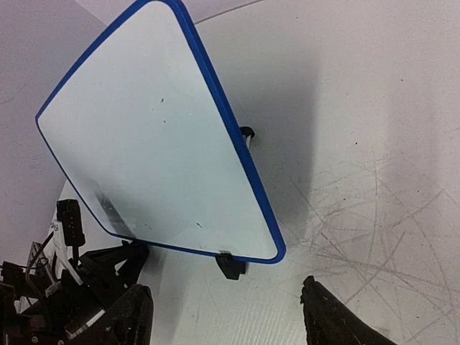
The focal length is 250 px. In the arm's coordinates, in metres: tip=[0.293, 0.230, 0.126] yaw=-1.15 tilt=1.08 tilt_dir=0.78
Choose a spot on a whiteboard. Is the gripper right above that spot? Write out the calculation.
Whiteboard: pixel (138, 126)
Going straight down, the gripper lands at: (311, 292)
Offset right in the picture ≈ -0.063 m
Offset up in the picture ≈ 0.108 m
Picture right, in the arm's axes = (cos(yaw), sin(yaw)) = (cos(-1.15), sin(-1.15)) = (0.408, -0.913)
Picture up, in the arm's axes = (-sin(yaw), cos(yaw)) = (0.913, 0.408)
Move = offset right * picture right + offset up * picture up = -0.063 * (0.408, -0.913) + 0.108 * (0.913, 0.408) = (0.073, 0.102) m
Goal = tip + move = (0.293, 0.230) + (0.073, 0.102) = (0.366, 0.332) m
Distance to move = sqrt(0.073^2 + 0.102^2) = 0.125 m
Lined up (within 0.02 m)? 0.125 >= 0.02, so no
